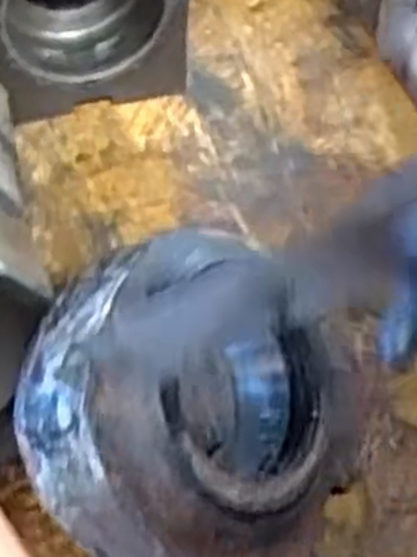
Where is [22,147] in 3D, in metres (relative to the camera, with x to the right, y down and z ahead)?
(-0.208, -0.147, 1.074)

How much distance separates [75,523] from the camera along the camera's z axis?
631 millimetres

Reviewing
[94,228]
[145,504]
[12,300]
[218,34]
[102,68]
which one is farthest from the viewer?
[218,34]

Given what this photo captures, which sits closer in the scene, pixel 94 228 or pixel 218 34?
pixel 94 228

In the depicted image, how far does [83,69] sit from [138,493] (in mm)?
621

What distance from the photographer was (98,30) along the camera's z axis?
112.2cm

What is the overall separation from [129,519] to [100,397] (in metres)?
0.079

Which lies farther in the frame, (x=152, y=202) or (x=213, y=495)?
(x=152, y=202)

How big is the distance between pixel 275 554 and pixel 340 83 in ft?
2.203

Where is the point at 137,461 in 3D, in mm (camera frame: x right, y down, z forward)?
(-42, 107, 592)

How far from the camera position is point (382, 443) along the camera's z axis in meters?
0.824

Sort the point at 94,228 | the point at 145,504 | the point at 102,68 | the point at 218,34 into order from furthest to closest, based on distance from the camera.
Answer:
1. the point at 218,34
2. the point at 102,68
3. the point at 94,228
4. the point at 145,504

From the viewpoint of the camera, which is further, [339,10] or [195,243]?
[339,10]

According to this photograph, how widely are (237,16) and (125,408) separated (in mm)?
820

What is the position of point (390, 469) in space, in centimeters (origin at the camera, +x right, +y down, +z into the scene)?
(14.8, 15.3, 81.2)

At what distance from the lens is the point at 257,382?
2.345ft

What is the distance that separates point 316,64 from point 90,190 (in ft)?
1.159

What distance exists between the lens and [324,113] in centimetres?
113.0

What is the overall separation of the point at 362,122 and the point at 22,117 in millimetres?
394

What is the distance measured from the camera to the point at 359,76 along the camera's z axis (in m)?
1.185

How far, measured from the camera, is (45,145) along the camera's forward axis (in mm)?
1080

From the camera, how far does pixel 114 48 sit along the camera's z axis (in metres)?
1.125

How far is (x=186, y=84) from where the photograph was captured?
1.173 meters
